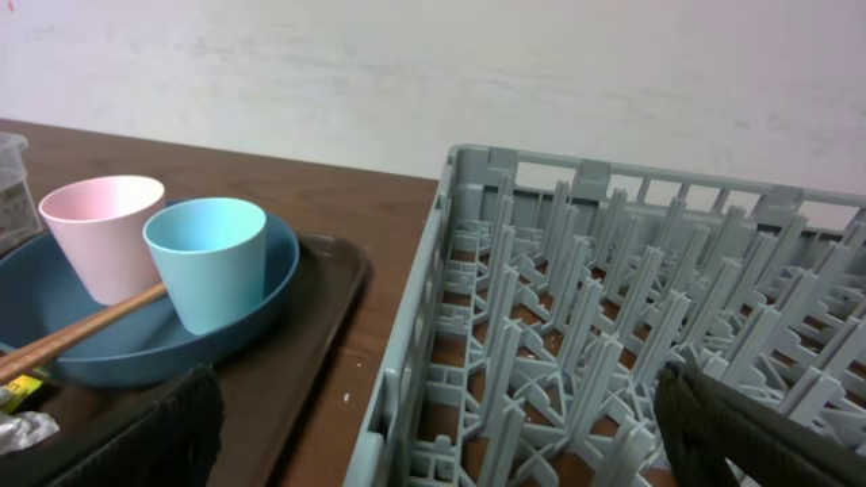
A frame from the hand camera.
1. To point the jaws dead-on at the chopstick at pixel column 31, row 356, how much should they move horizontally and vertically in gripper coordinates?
left 206 millimetres, down 76 millimetres
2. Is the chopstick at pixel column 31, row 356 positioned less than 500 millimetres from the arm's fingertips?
yes
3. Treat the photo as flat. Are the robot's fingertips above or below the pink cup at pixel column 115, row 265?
below
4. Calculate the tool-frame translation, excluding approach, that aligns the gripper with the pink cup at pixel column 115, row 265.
left 224 millimetres, down 73 millimetres
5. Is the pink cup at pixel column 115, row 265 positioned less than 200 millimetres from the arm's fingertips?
no
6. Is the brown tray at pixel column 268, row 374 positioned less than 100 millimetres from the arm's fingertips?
no
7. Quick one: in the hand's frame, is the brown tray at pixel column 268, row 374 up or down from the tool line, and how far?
down 139 millimetres
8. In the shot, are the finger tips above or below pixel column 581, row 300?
below
